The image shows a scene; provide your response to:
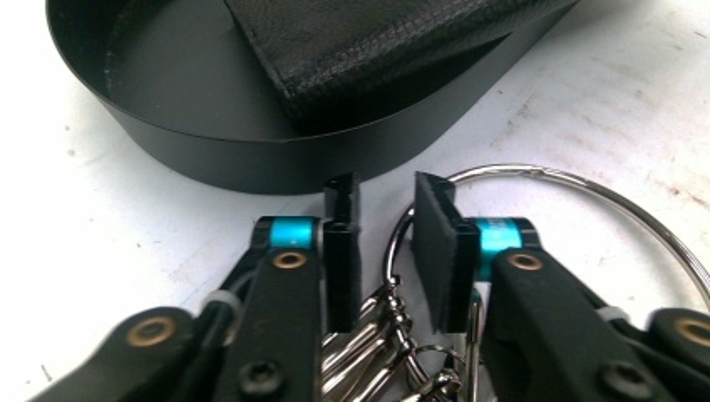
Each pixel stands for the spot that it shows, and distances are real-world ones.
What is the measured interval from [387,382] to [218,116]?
0.104 meters

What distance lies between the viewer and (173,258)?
0.110m

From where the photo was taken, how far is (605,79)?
0.143m

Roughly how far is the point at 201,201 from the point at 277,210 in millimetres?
25

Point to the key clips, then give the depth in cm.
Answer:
(380, 335), 9.2 cm

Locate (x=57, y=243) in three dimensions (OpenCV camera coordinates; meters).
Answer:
(-0.093, 0.013, 0.112)

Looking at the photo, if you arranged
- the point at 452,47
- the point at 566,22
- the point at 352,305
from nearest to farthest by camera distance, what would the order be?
1. the point at 352,305
2. the point at 452,47
3. the point at 566,22

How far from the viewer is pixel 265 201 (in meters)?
0.118

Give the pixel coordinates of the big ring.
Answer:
[600,190]

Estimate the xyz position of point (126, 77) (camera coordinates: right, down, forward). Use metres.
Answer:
(-0.089, -0.048, 0.141)

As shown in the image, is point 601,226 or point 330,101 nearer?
point 330,101

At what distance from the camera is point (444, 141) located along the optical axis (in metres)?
0.129

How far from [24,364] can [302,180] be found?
9.0 centimetres

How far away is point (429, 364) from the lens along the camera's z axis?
93 millimetres

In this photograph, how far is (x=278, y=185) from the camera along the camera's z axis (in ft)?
0.368

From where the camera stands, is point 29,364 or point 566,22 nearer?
point 29,364

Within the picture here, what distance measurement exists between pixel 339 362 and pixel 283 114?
86mm

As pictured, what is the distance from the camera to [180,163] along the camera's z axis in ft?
0.370

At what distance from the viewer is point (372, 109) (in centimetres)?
10.2
